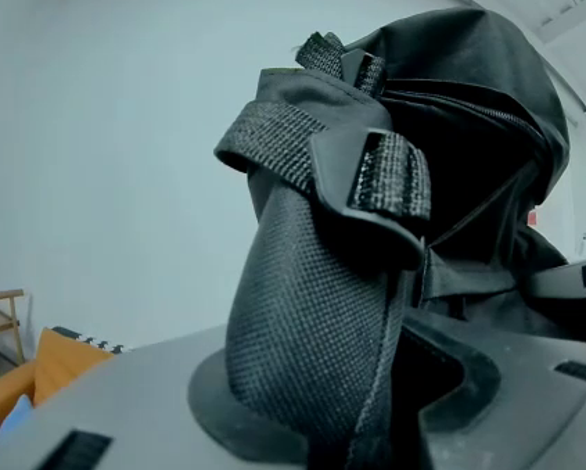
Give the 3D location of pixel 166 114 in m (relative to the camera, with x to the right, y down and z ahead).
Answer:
(-0.444, -0.385, 0.609)

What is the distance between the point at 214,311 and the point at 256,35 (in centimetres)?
100.1

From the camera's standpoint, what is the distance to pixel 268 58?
0.626 metres

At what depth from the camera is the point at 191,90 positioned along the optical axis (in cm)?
61.2

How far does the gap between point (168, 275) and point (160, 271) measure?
3.0 centimetres

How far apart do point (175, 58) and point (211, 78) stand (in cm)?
18.8

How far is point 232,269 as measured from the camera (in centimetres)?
64.6

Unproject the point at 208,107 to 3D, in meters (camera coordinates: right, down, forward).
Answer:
(-0.300, -0.412, 0.621)

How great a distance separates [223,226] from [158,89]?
1.800ft

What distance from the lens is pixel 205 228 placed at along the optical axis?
638 mm

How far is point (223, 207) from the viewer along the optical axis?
25.23 inches

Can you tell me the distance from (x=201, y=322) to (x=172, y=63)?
899 mm

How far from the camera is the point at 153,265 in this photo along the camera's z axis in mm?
625

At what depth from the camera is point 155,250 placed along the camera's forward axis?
2.052 feet

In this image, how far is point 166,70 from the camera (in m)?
0.596

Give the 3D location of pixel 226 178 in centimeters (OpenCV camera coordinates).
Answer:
(-21.0, -17.1, 63.8)

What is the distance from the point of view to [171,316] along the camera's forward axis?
63.2cm

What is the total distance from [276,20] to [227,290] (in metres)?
1.045
